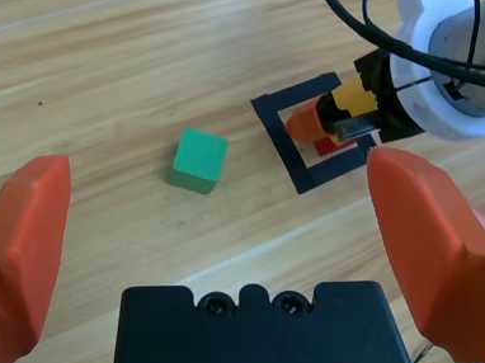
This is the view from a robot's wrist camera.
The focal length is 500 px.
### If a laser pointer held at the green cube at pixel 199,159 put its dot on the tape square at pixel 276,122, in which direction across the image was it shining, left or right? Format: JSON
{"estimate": "right"}

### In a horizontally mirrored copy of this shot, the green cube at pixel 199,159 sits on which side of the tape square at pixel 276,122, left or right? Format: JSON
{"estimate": "right"}

